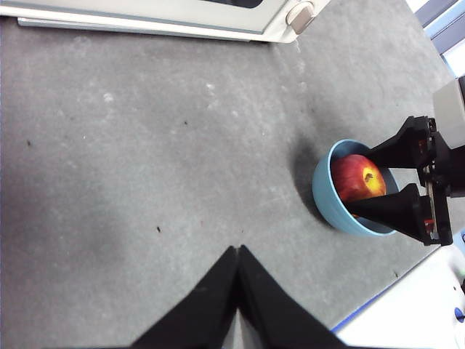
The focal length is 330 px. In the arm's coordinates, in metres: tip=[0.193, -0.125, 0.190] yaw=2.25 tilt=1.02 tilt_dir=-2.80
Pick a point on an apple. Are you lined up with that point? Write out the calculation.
Apple: pixel (357, 178)
Going straight down, the gripper lands at: (131, 325)
Offset right in the image ≈ 0.210 m
Offset up in the image ≈ 0.156 m
Image right, in the arm's axes = (cos(yaw), sin(yaw)) = (cos(2.25), sin(2.25)) = (-0.628, 0.778)
Image up, in the arm's axes = (-sin(yaw), cos(yaw)) = (-0.778, -0.628)
Move = offset right × image right + offset up × image up = 0.210 × (-0.628, 0.778) + 0.156 × (-0.778, -0.628) = (-0.253, 0.065) m
New position = tip + move = (0.193, -0.125) + (-0.253, 0.065) = (-0.060, -0.060) m
Length of the move = √((-0.253)² + 0.065²) = 0.261 m
Lined up (within 0.02 m)? 0.261 ≥ 0.02, so no
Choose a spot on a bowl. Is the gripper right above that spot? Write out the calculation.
Bowl: pixel (330, 205)
Going straight down, the gripper lands at: (131, 325)
Offset right in the image ≈ 0.188 m
Offset up in the image ≈ 0.129 m
Image right, in the arm's axes = (cos(yaw), sin(yaw)) = (cos(2.25), sin(2.25)) = (-0.628, 0.778)
Image up, in the arm's axes = (-sin(yaw), cos(yaw)) = (-0.778, -0.628)
Move = offset right × image right + offset up × image up = 0.188 × (-0.628, 0.778) + 0.129 × (-0.778, -0.628) = (-0.218, 0.065) m
New position = tip + move = (0.193, -0.125) + (-0.218, 0.065) = (-0.025, -0.060) m
Length of the move = √((-0.218)² + 0.065²) = 0.227 m
Lined up (within 0.02 m)? 0.227 ≥ 0.02, so no
